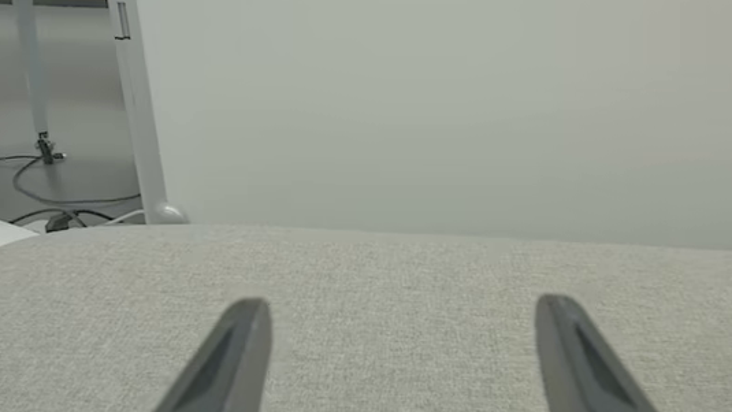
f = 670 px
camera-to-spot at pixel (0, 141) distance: 143.1 centimetres
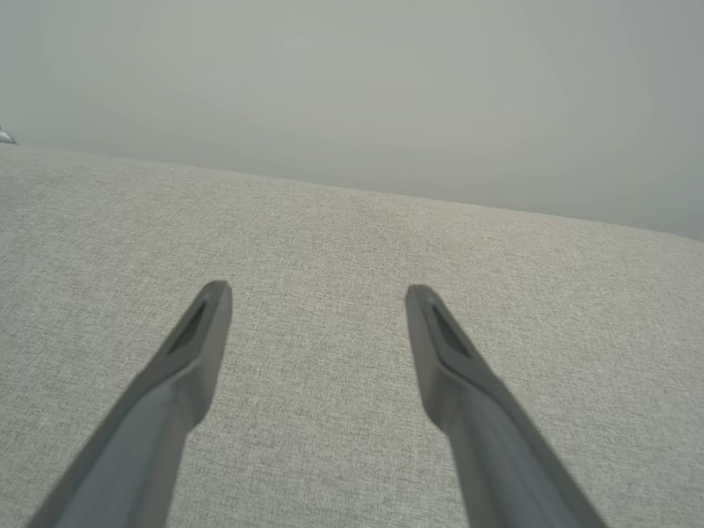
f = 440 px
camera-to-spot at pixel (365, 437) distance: 21.9 centimetres
